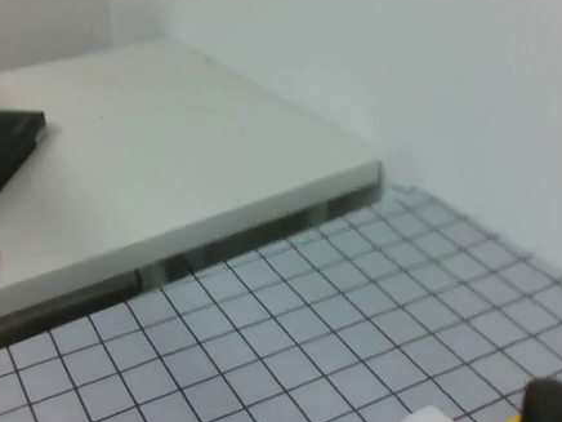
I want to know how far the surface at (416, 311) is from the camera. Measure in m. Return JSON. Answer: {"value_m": 0.772}
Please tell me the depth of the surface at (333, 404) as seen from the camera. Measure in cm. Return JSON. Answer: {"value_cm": 66.8}
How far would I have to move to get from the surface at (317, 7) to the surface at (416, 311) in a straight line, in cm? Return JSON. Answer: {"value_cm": 45.8}
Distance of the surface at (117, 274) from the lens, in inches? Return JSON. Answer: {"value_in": 34.6}
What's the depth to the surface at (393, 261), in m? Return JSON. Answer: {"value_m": 0.843}
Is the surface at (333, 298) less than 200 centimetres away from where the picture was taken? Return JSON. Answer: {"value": true}
